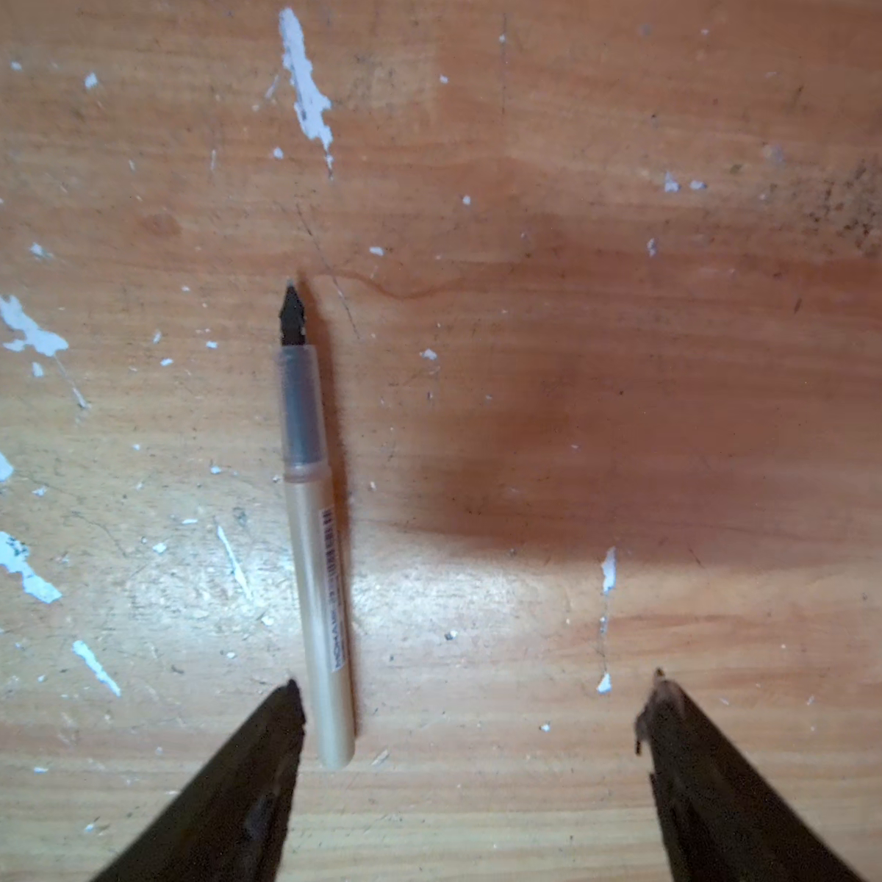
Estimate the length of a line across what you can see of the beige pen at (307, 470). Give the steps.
Actual span: about 12.6 cm
Edge pixels: (292, 285), (333, 768)
Apparent span = sqrt((333 - 292)^2 + (768 - 285)^2) = 485 px
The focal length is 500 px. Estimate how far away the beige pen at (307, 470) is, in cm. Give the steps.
Depth = focal length * actual span / apparent span = 500 * 12.6 / 485 = 13.0 cm
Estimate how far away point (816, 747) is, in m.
0.152
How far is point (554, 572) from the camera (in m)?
0.140
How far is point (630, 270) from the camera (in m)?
0.126
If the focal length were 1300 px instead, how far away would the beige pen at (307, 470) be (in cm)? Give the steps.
Depth = focal length * actual span / apparent span = 1300 * 12.6 / 485 = 33.8 cm
